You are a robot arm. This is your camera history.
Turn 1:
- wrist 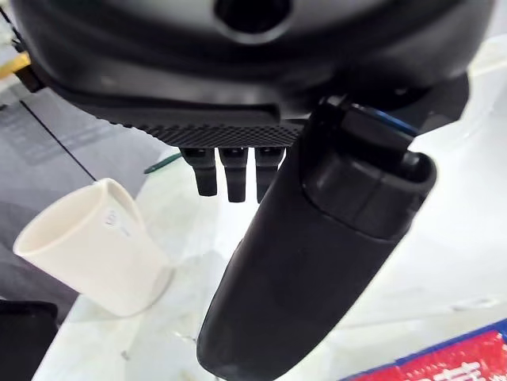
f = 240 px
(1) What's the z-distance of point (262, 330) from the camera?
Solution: 7.9 cm
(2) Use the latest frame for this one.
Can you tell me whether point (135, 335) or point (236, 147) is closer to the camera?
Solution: point (236, 147)
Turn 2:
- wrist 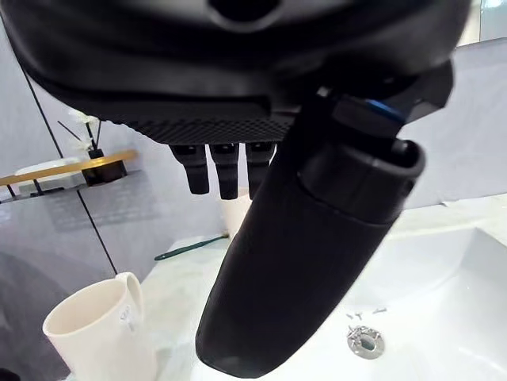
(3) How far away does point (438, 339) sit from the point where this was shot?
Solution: 40.5 cm
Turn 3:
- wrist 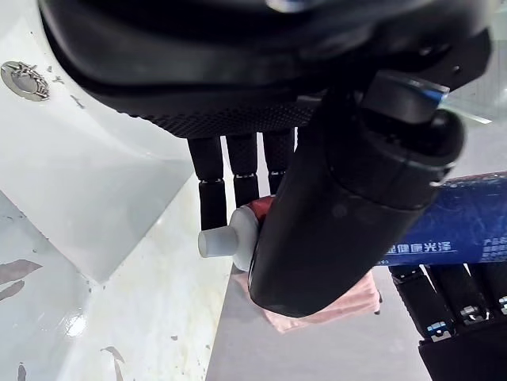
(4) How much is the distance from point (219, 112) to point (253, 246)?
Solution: 5.1 cm
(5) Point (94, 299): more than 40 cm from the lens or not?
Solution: no
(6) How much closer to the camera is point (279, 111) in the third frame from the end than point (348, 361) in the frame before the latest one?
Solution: 35.7 cm
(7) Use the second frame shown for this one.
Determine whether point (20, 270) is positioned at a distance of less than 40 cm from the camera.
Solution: no
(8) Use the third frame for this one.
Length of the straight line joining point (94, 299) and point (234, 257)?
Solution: 20.8 cm
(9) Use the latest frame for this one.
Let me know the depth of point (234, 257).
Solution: 10.4 cm
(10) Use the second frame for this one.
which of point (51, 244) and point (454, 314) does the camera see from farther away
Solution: point (51, 244)
